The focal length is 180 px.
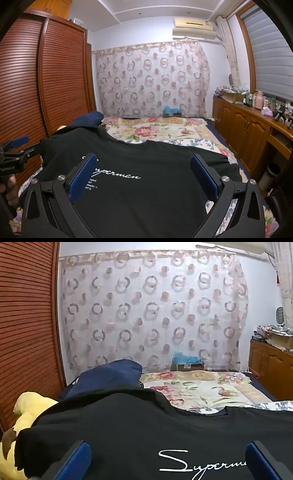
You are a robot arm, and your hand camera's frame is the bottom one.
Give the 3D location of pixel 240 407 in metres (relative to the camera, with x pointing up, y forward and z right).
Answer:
(-0.119, 0.425, 0.247)

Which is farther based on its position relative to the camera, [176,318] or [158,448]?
[176,318]

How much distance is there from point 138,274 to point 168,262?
1.279 ft

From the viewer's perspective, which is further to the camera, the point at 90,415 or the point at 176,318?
the point at 176,318

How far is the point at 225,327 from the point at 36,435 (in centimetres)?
226.5

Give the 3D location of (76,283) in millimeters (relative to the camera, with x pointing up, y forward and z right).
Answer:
(993, 2045, -882)

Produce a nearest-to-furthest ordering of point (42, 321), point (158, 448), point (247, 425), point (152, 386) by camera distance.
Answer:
point (158, 448), point (247, 425), point (42, 321), point (152, 386)

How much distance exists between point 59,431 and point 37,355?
0.94m

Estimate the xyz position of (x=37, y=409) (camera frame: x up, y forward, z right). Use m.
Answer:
(-0.151, 0.550, -0.389)

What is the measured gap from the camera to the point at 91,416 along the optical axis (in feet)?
0.92

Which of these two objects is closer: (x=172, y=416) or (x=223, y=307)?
(x=172, y=416)

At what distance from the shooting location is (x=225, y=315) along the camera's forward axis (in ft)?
6.81

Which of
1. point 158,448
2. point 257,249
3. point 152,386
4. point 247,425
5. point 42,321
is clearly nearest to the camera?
point 158,448

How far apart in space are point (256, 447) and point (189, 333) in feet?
7.17

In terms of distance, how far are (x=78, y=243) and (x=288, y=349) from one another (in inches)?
107.59

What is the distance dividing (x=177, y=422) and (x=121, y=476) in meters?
0.17

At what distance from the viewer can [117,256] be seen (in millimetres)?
1968

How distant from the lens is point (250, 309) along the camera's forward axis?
6.774 feet

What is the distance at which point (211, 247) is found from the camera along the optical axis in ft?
6.21

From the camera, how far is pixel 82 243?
1922 millimetres

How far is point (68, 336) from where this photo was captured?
2213mm

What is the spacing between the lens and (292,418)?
35.1 centimetres

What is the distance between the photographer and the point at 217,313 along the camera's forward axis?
2.08 meters
